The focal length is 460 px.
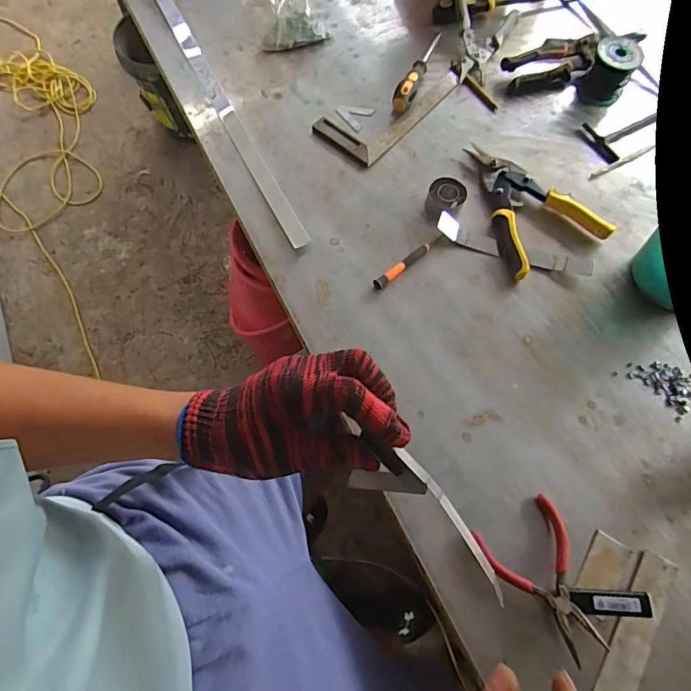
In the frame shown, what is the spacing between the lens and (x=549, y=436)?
1.795 feet

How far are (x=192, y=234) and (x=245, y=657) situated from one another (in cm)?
136.9

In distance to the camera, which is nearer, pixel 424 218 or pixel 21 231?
pixel 424 218

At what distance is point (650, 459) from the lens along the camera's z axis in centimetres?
54.1

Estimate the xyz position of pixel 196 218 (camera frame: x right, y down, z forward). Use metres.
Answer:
(-0.507, -0.432, 1.557)

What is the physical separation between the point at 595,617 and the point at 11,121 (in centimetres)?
221.5

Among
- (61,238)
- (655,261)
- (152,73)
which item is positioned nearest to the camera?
(655,261)

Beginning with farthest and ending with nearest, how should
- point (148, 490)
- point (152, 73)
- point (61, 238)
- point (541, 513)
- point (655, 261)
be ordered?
point (61, 238)
point (152, 73)
point (655, 261)
point (541, 513)
point (148, 490)

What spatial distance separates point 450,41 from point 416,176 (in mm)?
293

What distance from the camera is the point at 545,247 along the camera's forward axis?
64.2 centimetres

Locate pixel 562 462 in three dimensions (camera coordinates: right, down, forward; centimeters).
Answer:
(25.4, 13.8, 53.6)

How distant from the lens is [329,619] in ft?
1.640

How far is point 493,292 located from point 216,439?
443 millimetres

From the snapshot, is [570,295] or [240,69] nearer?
[570,295]

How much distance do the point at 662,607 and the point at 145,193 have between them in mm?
1705

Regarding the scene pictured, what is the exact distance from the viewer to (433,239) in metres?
0.643

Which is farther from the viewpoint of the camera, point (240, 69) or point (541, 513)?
point (240, 69)

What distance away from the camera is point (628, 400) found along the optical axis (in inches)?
22.25

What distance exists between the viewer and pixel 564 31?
2.781ft

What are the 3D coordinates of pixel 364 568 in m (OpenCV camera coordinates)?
(0.048, 0.573, 1.175)

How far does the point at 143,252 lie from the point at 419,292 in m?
1.193

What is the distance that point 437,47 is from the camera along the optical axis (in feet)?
2.547

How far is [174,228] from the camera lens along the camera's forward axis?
1.549 meters
